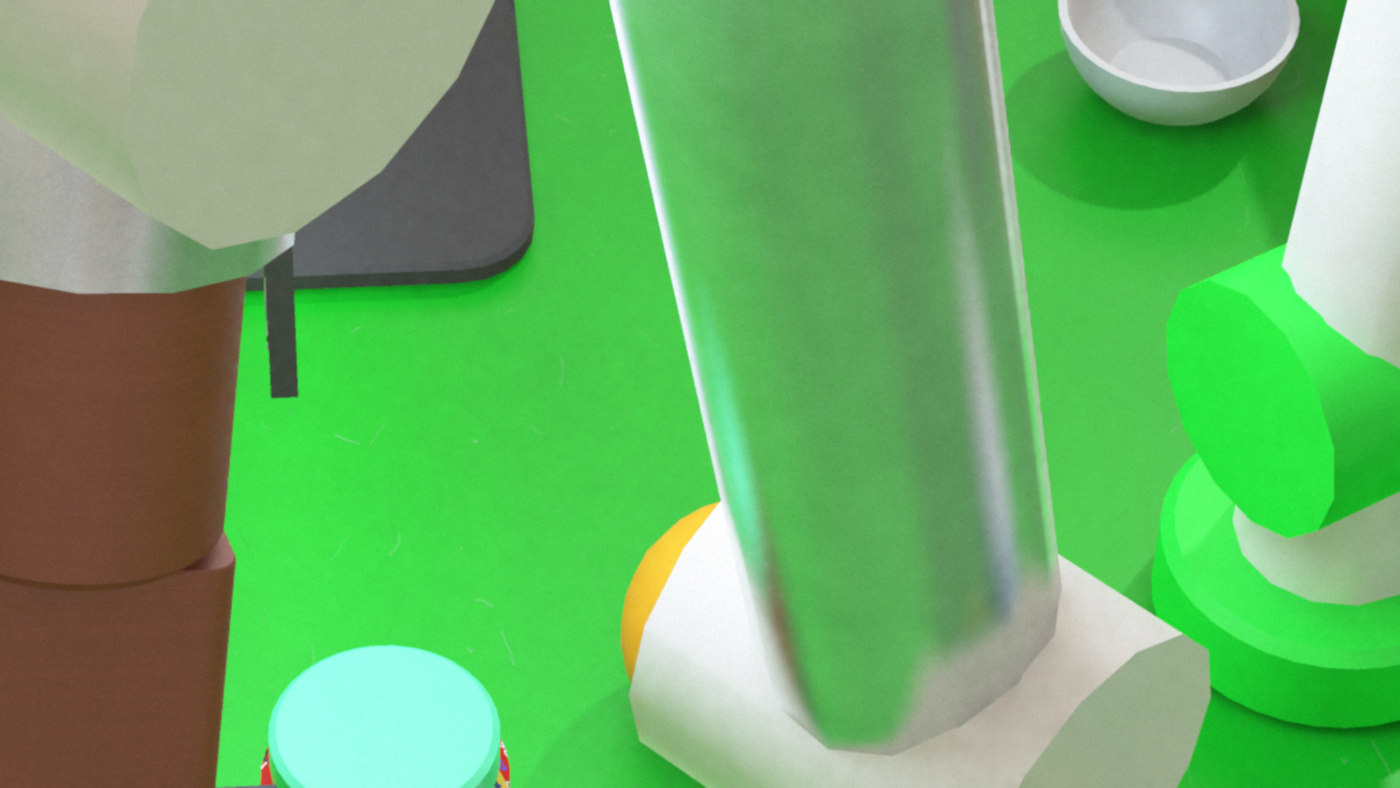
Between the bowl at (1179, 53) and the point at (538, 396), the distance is 0.9 ft.
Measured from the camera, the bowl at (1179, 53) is 5.5 ft away.
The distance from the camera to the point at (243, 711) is 4.8 ft.
